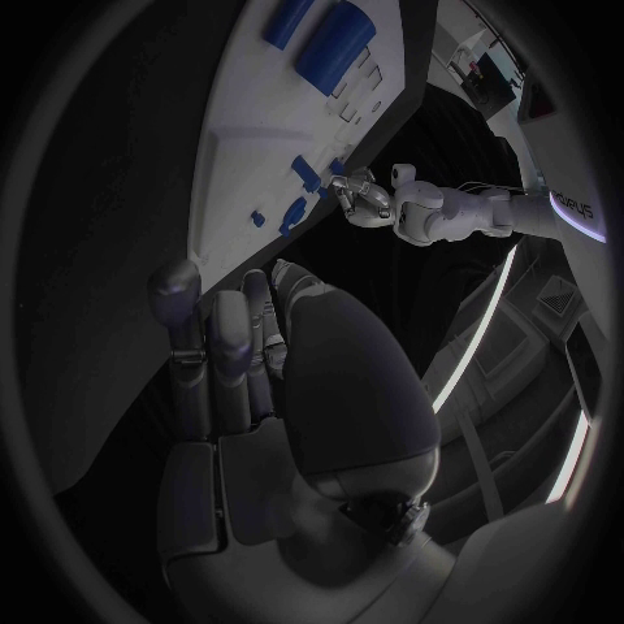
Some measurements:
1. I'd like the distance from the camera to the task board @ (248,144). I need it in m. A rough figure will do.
roughly 0.11 metres
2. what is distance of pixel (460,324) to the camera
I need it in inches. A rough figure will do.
roughly 78 inches
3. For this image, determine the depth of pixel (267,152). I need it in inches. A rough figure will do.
roughly 5 inches
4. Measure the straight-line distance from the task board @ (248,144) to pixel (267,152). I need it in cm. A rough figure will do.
roughly 3 centimetres
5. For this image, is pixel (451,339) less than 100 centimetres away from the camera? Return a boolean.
false
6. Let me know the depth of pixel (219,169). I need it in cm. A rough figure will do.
roughly 11 centimetres
